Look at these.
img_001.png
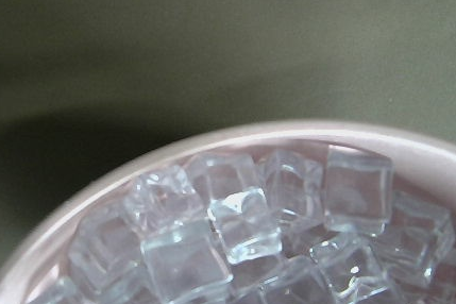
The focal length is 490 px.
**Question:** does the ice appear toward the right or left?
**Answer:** Right

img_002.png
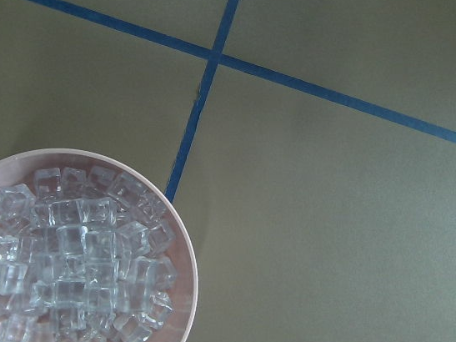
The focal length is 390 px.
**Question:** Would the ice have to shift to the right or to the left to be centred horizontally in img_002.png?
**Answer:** Right

